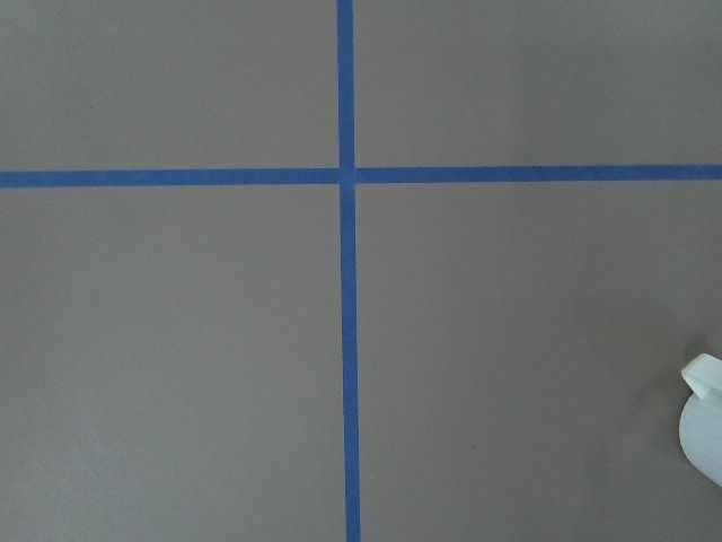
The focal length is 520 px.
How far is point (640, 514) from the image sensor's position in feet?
1.202

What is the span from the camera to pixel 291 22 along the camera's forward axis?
326 millimetres

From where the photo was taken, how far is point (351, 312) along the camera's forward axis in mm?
344

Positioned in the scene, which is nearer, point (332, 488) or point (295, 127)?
point (295, 127)

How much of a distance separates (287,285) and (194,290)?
59 mm

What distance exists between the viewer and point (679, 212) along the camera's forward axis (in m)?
0.348

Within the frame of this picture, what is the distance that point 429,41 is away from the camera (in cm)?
33.1

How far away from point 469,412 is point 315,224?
0.536ft

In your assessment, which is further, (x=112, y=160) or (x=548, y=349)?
(x=548, y=349)

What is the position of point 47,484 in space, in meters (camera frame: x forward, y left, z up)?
(0.346, 0.208, -0.140)

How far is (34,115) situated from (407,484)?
1.109 feet

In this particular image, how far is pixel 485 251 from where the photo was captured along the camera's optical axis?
34.5 cm

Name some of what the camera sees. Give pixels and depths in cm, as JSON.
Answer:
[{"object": "cup", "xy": [704, 422], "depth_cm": 33.5}]

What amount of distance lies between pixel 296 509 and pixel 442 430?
0.113 metres

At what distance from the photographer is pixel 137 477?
348 mm

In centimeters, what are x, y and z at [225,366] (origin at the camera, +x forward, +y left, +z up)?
(34.4, 8.9, -6.0)

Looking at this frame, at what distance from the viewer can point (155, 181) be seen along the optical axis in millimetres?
331
